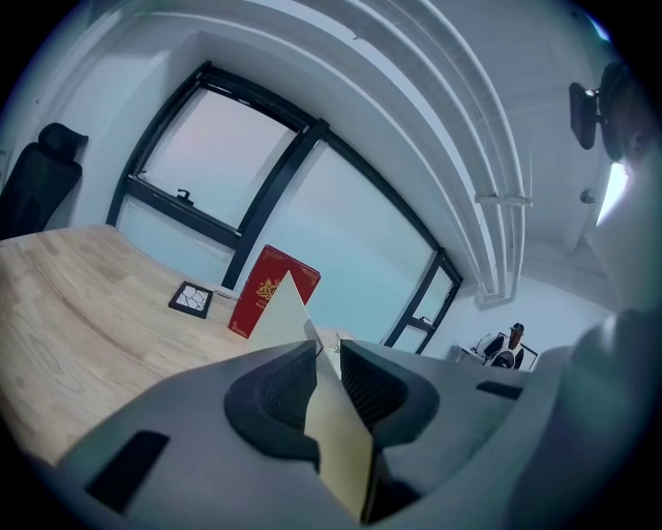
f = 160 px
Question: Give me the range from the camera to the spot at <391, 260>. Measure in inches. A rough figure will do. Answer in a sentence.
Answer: The distance from the camera to the spot at <391, 260> is 53 in.

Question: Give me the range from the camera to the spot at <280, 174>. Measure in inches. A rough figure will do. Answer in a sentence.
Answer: The distance from the camera to the spot at <280, 174> is 30 in.

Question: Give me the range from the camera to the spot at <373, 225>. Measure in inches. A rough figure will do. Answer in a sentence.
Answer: The distance from the camera to the spot at <373, 225> is 47 in.

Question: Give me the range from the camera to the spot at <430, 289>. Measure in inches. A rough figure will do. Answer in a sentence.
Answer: The distance from the camera to the spot at <430, 289> is 67 in.

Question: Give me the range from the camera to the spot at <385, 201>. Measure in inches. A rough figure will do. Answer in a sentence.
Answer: The distance from the camera to the spot at <385, 201> is 46 in.

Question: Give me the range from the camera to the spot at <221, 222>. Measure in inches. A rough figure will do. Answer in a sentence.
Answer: The distance from the camera to the spot at <221, 222> is 31 in.

